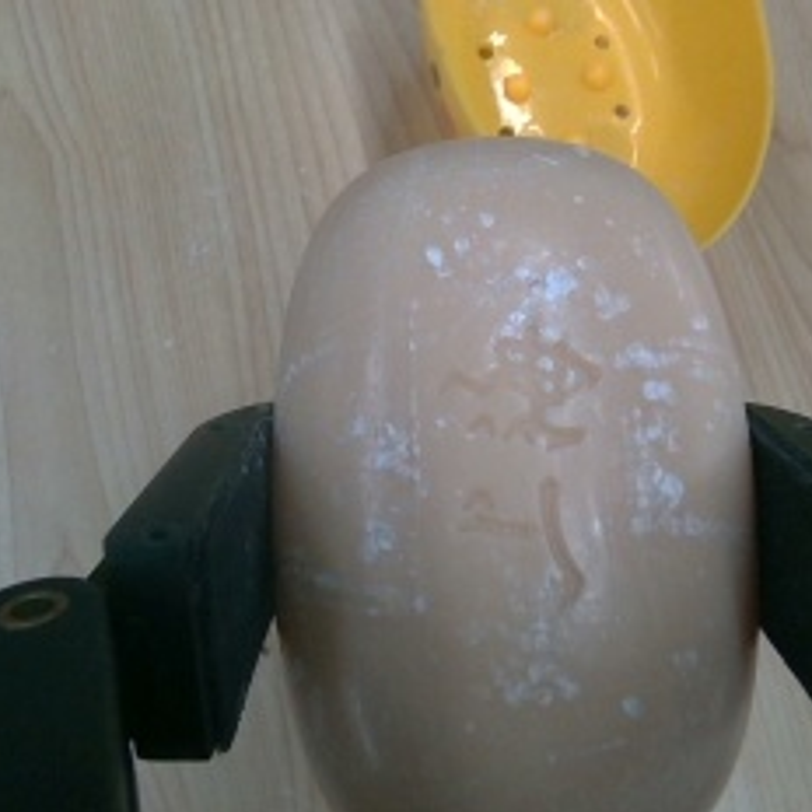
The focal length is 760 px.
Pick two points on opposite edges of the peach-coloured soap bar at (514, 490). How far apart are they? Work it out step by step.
Actual size ≈ 5.1 cm
Edge pixels: (278, 490), (747, 490)
Size in the image = 747 - 278 = 469 px
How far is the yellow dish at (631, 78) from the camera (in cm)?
17.1
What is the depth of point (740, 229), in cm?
21.9
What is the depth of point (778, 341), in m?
0.214
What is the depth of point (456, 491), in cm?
7.5
